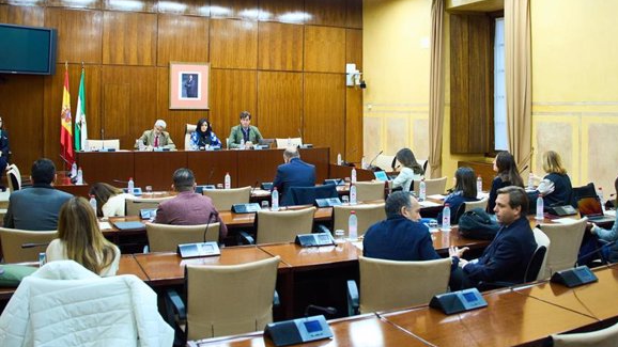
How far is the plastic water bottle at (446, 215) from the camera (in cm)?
476.6
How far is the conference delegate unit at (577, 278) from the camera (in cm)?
310.5
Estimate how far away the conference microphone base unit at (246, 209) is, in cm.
549.6
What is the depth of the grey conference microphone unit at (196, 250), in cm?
376.2
